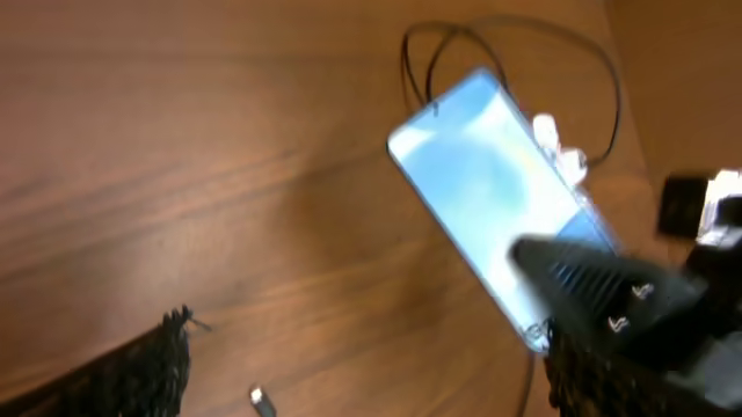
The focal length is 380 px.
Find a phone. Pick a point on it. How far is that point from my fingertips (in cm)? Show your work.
Where the fingertips would meet: pixel (368, 342), depth ≈ 9.5 cm
Phone: pixel (493, 190), depth ≈ 21.7 cm
Ahead = object depth − fingertip depth = 21.7 − 9.5 = 12.2 cm
Right of the fingertips ≈ 7.1 cm
Down from the fingertips ≈ -4.5 cm
Distance = √(ahead² + right² + down²) = √(12.2² + 7.1² + (-4.5)²) = 14.8 cm
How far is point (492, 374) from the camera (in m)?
0.448
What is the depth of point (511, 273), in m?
0.224
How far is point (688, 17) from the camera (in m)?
0.685
